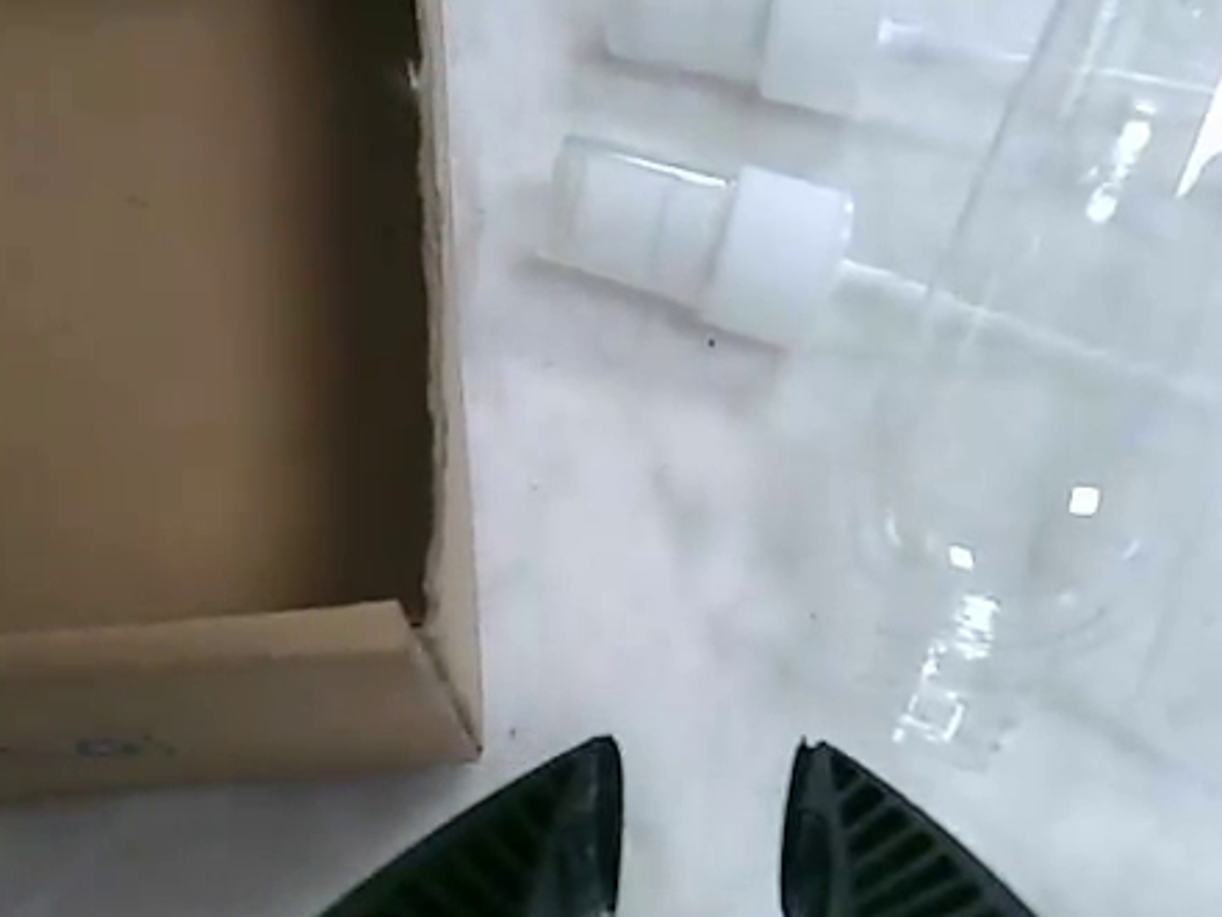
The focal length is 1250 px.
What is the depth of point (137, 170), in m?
0.192
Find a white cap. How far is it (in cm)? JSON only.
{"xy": [791, 37], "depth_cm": 18.8}
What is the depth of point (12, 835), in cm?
16.2
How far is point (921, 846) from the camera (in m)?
0.119
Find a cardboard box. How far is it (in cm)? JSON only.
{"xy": [131, 533], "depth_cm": 17.4}
